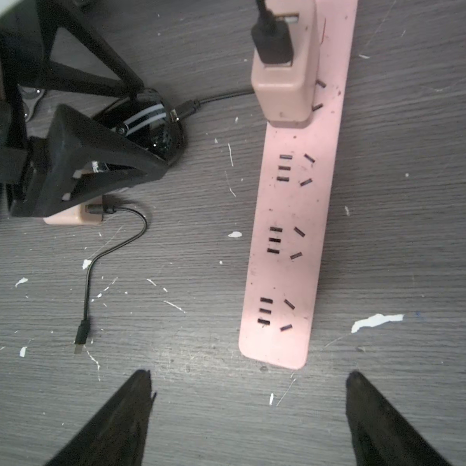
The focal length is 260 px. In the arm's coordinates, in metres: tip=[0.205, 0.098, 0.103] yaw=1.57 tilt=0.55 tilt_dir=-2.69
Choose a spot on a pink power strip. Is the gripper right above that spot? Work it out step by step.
Pink power strip: pixel (281, 262)
Spot straight below the gripper: (288, 326)
Error right in the picture ≈ -0.005 m
Error up in the picture ≈ 0.036 m
Picture right, in the arm's axes = (cos(yaw), sin(yaw)) = (cos(1.57), sin(1.57)) = (0.001, 1.000)
Picture up, in the arm's axes = (-sin(yaw), cos(yaw)) = (-1.000, 0.001)
Move = error right × picture right + error up × picture up = -0.005 × (0.001, 1.000) + 0.036 × (-1.000, 0.001) = (-0.036, -0.005) m
Target = tip + move = (0.205, 0.098) + (-0.036, -0.005) = (0.169, 0.093) m
Distance to move = √((-0.036)² + (-0.005)²) = 0.036 m
Lined up (within 0.02 m)? 0.036 ≥ 0.02, so no
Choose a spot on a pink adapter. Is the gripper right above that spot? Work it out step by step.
Pink adapter: pixel (284, 93)
Spot straight below the gripper: (288, 326)
Error right in the picture ≈ 0.004 m
Error up in the picture ≈ 0.114 m
Picture right, in the arm's axes = (cos(yaw), sin(yaw)) = (cos(1.57), sin(1.57)) = (0.001, 1.000)
Picture up, in the arm's axes = (-sin(yaw), cos(yaw)) = (-1.000, 0.001)
Move = error right × picture right + error up × picture up = 0.004 × (0.001, 1.000) + 0.114 × (-1.000, 0.001) = (-0.114, 0.004) m
Target = tip + move = (0.205, 0.098) + (-0.114, 0.004) = (0.091, 0.102) m
Distance to move = √((-0.114)² + 0.004²) = 0.114 m
Lined up (within 0.02 m)? 0.114 ≥ 0.02, so no
